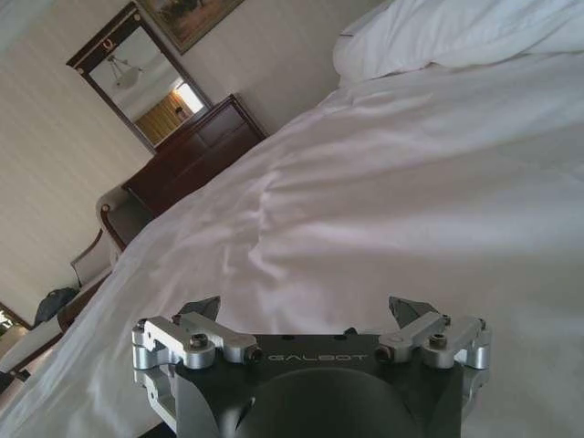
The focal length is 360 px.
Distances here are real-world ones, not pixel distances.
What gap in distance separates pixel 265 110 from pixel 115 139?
1367 millimetres

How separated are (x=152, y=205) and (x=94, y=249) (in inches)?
37.12

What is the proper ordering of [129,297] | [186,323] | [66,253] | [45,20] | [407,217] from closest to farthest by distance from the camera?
[186,323] → [407,217] → [129,297] → [45,20] → [66,253]

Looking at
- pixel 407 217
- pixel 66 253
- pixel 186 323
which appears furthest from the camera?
pixel 66 253

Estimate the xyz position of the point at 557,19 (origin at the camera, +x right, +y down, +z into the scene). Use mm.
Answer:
(259, -196, 343)

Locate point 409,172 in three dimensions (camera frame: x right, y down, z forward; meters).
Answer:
(0.122, -0.050, 0.362)

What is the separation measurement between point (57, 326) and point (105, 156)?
4.952ft

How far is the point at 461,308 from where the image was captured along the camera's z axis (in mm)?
203

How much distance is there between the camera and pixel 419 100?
0.512m

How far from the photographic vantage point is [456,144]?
13.52 inches

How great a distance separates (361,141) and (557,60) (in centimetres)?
22.4

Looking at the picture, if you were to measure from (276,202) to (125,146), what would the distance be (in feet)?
10.163

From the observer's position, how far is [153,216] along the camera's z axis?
2990mm

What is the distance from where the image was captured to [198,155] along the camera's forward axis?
2.825 m

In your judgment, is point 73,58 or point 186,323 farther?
point 73,58

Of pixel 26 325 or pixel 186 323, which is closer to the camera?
pixel 186 323

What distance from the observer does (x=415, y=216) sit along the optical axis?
285mm

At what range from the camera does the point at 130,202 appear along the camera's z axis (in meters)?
2.959

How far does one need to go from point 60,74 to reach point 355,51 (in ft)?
9.884

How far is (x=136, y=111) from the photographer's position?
307.7cm

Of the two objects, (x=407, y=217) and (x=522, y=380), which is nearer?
(x=522, y=380)

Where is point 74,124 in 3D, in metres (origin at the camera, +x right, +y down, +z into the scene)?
(-1.878, -0.860, 3.111)

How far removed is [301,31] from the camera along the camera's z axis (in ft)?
9.702
